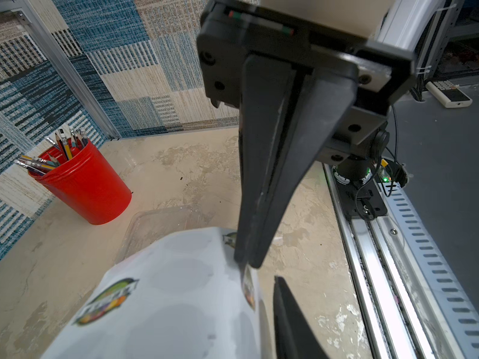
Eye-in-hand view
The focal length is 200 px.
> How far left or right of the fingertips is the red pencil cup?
319 mm to the left
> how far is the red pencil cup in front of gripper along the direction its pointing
279 mm
